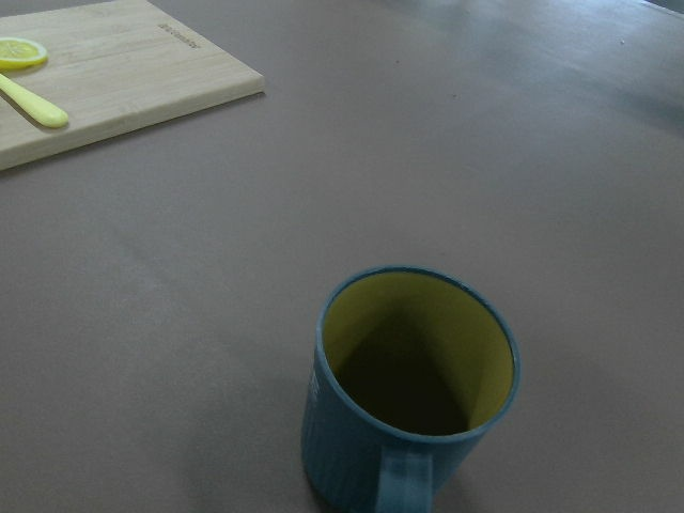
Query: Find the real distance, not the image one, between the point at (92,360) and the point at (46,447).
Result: 0.050 metres
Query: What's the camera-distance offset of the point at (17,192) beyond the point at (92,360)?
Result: 0.083 metres
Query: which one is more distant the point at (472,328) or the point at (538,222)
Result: the point at (538,222)
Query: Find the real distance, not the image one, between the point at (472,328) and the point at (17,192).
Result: 0.331 metres
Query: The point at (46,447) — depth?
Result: 0.238 metres
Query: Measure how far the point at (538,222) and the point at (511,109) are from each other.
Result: 0.208 metres
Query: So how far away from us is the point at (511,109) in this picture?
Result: 0.576 metres
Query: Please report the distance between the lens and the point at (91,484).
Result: 0.230 metres
